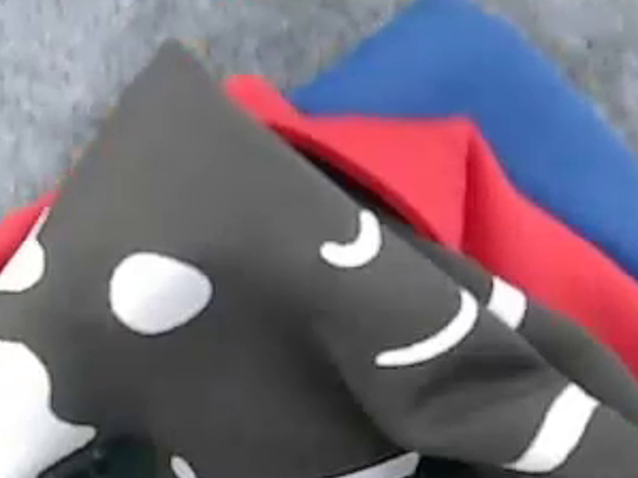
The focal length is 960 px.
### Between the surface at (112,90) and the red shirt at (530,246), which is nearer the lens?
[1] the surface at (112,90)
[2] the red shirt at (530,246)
[2] the red shirt at (530,246)

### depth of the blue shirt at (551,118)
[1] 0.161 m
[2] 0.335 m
[1] 0.161 m

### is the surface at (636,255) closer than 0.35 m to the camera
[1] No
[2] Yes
[2] Yes

